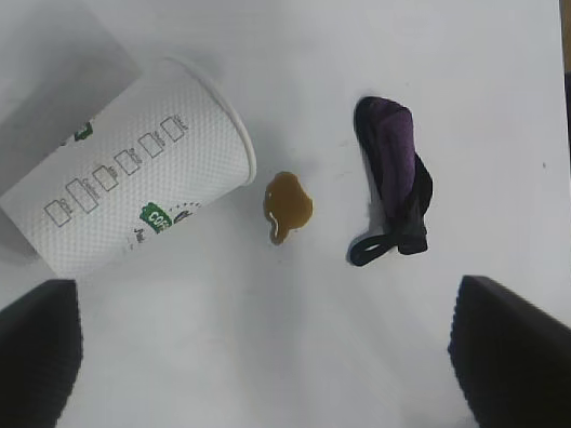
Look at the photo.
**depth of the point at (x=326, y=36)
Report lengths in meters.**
0.416 meters or so.

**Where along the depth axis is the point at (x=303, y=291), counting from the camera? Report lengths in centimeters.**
Estimated at 41.7 centimeters.

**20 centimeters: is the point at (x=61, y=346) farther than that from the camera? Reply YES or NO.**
NO

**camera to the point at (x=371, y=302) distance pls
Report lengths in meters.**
The camera is 0.461 meters from the point at (x=371, y=302).

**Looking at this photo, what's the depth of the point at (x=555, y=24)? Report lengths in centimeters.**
Approximately 62.1 centimeters.

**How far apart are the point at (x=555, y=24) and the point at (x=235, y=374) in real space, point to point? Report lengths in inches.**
Estimated: 20.4 inches.

